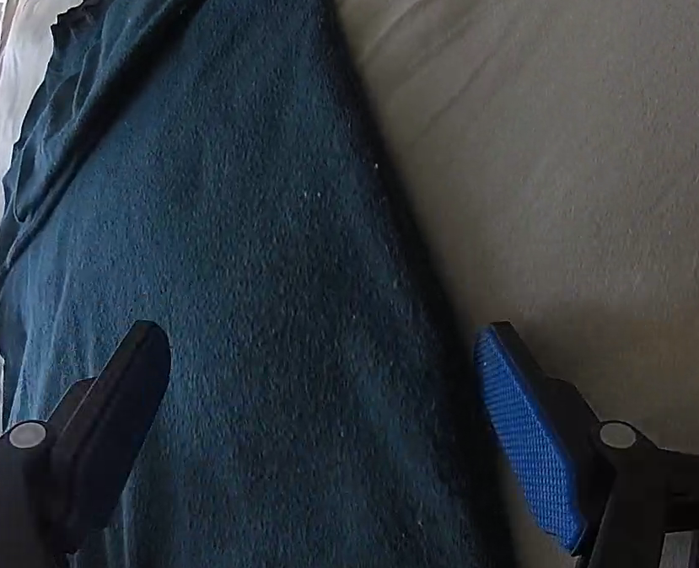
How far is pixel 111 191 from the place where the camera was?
11.76 inches

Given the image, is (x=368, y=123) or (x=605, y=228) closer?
(x=605, y=228)

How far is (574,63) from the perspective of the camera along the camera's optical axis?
0.416ft

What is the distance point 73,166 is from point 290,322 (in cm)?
28.7

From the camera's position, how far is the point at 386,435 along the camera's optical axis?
0.145m

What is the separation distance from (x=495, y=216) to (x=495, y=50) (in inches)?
2.10

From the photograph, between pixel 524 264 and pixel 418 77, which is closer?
pixel 524 264

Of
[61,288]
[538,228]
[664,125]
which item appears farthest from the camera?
[61,288]

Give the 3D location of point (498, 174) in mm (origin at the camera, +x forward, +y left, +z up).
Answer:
(140, -43, 30)

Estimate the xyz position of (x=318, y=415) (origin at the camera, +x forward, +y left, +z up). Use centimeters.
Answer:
(16.4, 1.0, -4.3)

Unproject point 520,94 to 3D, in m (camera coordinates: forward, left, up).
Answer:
(0.138, -0.051, 0.054)

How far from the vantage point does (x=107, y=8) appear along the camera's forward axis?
42.7 cm

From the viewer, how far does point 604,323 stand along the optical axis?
117 millimetres

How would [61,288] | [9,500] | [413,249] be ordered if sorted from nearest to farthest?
[9,500] < [413,249] < [61,288]

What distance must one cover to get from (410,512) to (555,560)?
4.3 centimetres

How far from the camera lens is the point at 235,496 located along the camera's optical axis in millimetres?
182

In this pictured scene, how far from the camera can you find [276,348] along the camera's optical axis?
18.1 centimetres

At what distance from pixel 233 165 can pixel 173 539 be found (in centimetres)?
17.2

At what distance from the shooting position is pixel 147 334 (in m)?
0.104

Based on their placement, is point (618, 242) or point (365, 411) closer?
point (618, 242)

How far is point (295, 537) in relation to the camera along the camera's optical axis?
6.30 inches

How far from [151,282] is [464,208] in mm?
165

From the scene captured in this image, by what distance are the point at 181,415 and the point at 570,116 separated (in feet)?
0.617
